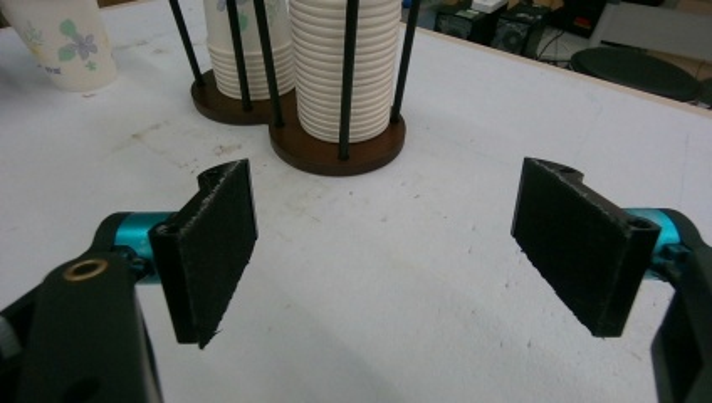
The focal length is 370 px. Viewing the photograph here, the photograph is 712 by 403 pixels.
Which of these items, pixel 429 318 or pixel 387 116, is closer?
pixel 429 318

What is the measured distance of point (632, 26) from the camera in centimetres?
149.0

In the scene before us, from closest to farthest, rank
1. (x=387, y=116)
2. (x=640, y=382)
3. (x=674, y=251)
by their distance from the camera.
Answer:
(x=674, y=251)
(x=640, y=382)
(x=387, y=116)

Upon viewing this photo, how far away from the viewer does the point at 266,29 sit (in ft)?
0.76

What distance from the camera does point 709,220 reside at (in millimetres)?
241

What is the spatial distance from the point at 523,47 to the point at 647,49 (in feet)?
1.62

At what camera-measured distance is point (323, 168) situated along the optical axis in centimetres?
25.5

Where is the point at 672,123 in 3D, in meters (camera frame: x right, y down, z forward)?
(0.292, -0.071, 0.333)

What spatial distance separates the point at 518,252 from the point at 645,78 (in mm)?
1007

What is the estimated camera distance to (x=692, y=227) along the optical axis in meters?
0.08

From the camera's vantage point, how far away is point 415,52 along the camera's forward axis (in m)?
0.43

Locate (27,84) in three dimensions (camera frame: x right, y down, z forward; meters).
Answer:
(-0.306, -0.109, 0.339)

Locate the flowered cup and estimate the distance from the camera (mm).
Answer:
(61, 41), 302 mm

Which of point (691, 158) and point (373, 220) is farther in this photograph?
point (691, 158)

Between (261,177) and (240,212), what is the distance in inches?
6.26

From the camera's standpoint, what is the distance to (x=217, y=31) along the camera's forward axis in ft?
0.91

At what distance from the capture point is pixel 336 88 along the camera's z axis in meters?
0.24

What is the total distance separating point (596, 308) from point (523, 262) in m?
0.14
